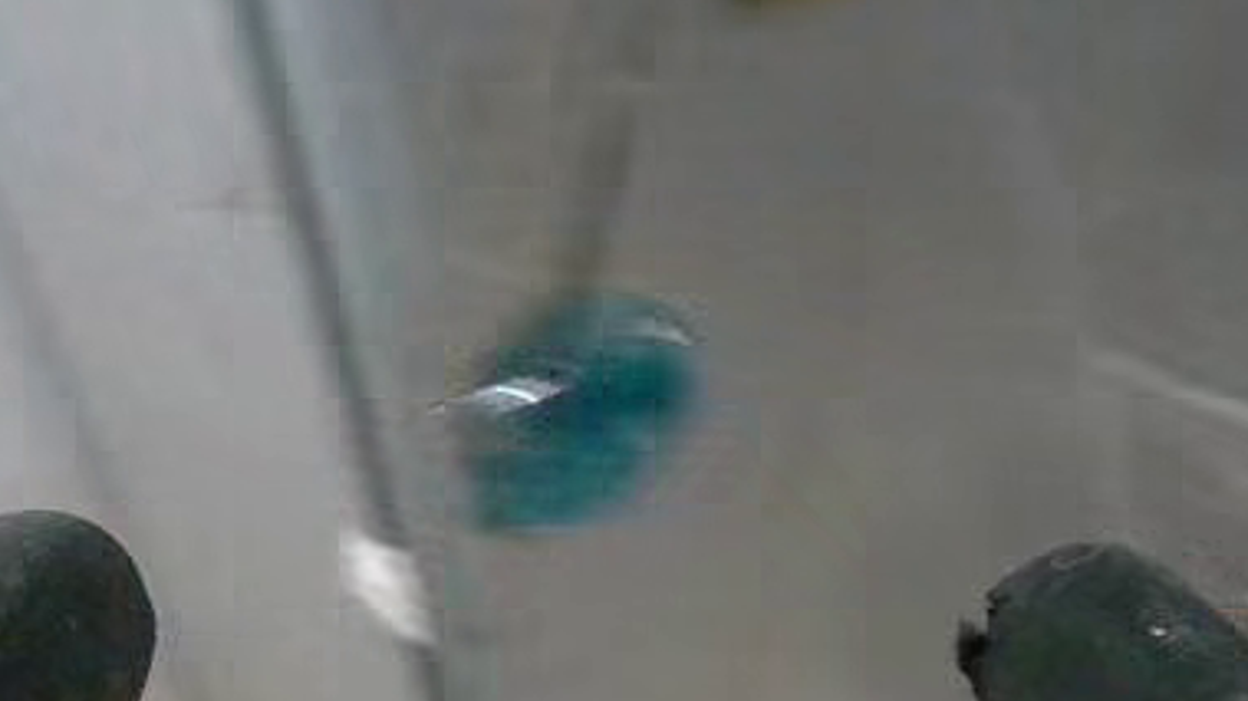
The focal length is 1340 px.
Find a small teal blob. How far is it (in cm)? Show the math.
Location: (577, 373)
Edges: (472, 513), (672, 313)
Size in pixels = √((672 - 472)² + (513 - 313)²) = 283 px
Real size ≈ 7.5 cm
Depth = focal length · real size / size in pixels = 1340 · 7.5 / 283 = 35.5 cm
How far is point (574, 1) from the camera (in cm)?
30.3
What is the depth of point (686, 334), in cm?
36.0
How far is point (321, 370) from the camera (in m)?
0.344
